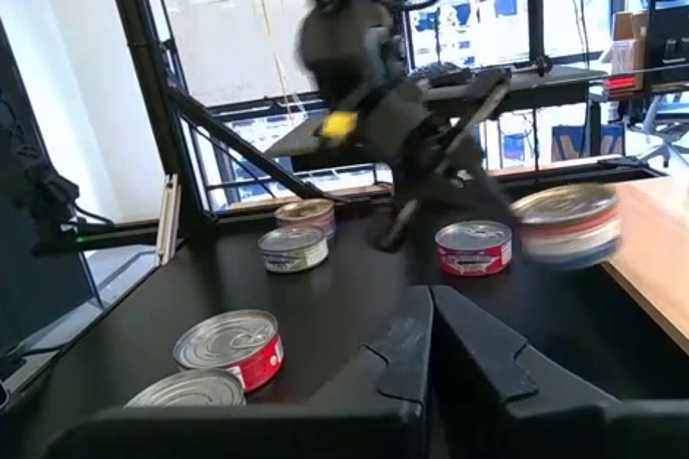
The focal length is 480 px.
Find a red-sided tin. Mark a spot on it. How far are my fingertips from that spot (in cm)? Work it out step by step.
Where the fingertips would meet: pixel (435, 307), depth ≈ 10.9 cm
Red-sided tin: pixel (474, 242), depth ≈ 52.5 cm
Ahead = object depth − fingertip depth = 52.5 − 10.9 = 41.6 cm
Right of the fingertips ≈ 8.3 cm
Down from the fingertips ≈ 0.0 cm
Straight-line distance = √(ahead² + right² + down²) = √(41.6² + 8.3² + 0.0²) = 42.4 cm
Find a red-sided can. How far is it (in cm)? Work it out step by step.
Location: (232, 342)
Edges: (194, 328), (282, 362)
Apparent size = √((282 − 194)² + (362 − 328)²) = 94 px
True size ≈ 8.4 cm
Distance from the camera = focal length × true size ÷ apparent size = 480 × 8.4 ÷ 94 = 42.9 cm
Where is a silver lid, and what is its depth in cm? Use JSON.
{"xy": [200, 386], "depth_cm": 34.7}
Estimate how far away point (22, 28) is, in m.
2.277
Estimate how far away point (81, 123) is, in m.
2.616
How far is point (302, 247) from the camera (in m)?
0.593
